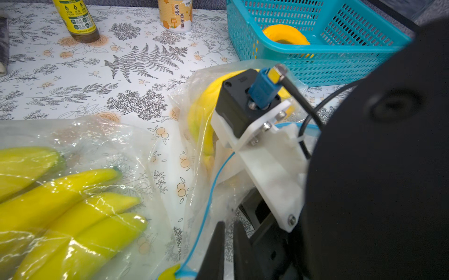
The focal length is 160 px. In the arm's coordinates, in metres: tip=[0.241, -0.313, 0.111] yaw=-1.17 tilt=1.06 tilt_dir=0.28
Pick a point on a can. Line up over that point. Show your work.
Can: pixel (176, 14)
Spot straight below the gripper: (227, 228)
Offset right in the picture ≈ -0.097 m
Offset up in the picture ≈ 0.381 m
Picture right, in the arm's axes = (cos(yaw), sin(yaw)) = (cos(-1.17), sin(-1.17)) = (0.390, -0.921)
Picture up, in the arm's axes = (-sin(yaw), cos(yaw)) = (0.921, 0.390)
Move = offset right × picture right + offset up × picture up = -0.097 × (0.390, -0.921) + 0.381 × (0.921, 0.390) = (0.313, 0.238) m
Goal = tip + move = (0.241, -0.313) + (0.313, 0.238) = (0.554, -0.075) m
Length of the move = √(0.313² + 0.238²) = 0.393 m
Lined up already (within 0.02 m)? 0.393 ≥ 0.02, so no
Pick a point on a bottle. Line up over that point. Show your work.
Bottle: pixel (77, 21)
Spot straight below the gripper: (227, 228)
Offset right in the picture ≈ -0.243 m
Offset up in the picture ≈ 0.292 m
Picture right, in the arm's axes = (cos(yaw), sin(yaw)) = (cos(-1.17), sin(-1.17)) = (0.390, -0.921)
Picture up, in the arm's axes = (-sin(yaw), cos(yaw)) = (0.921, 0.390)
Move = offset right × picture right + offset up × picture up = -0.243 × (0.390, -0.921) + 0.292 × (0.921, 0.390) = (0.174, 0.338) m
Goal = tip + move = (0.241, -0.313) + (0.174, 0.338) = (0.415, 0.025) m
Length of the move = √(0.174² + 0.338²) = 0.380 m
Lined up already (within 0.02 m)? 0.380 ≥ 0.02, so no
